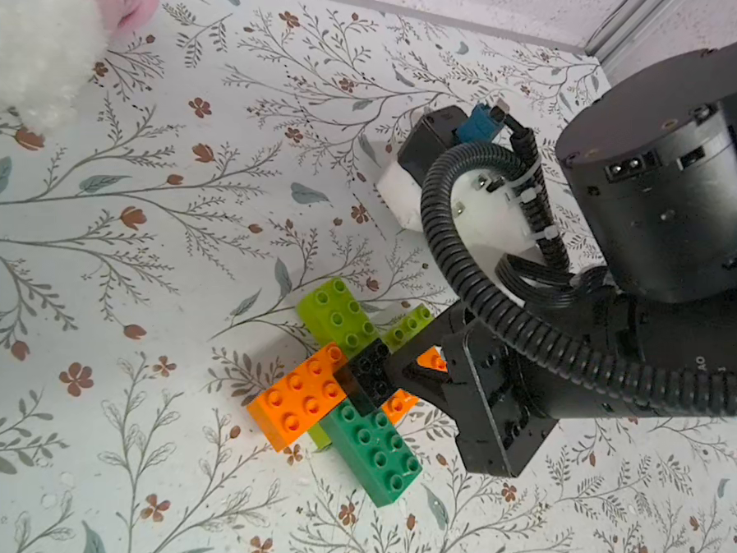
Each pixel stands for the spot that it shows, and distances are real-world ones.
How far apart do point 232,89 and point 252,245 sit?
0.436ft

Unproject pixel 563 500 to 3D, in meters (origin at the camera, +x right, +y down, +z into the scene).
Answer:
(0.157, 0.170, 0.426)

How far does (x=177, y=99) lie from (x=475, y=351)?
0.313 m

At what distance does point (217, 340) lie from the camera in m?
0.359

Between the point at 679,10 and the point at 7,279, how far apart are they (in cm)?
84.5

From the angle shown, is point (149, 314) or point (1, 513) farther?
point (149, 314)

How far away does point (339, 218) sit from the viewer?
0.445m

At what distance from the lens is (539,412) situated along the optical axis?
0.245 m

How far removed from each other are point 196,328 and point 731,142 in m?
0.304

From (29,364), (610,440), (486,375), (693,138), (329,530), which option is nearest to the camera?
(693,138)

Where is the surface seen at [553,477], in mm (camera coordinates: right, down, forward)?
(151, 154, 432)

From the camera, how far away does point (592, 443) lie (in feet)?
1.538

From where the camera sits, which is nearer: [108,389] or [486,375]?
[486,375]

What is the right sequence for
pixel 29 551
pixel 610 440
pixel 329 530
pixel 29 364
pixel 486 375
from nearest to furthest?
1. pixel 486 375
2. pixel 29 551
3. pixel 29 364
4. pixel 329 530
5. pixel 610 440

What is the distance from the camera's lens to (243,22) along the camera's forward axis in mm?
497

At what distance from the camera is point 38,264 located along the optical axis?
1.093 feet

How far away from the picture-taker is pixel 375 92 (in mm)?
533

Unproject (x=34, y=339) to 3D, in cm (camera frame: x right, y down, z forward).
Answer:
(-18.1, 3.3, 31.5)

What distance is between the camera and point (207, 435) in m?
0.331

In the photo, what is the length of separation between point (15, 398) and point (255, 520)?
0.140 m

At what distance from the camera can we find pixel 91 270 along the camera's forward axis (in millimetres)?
345

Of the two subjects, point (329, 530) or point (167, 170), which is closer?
point (329, 530)

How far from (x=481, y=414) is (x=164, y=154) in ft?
0.950
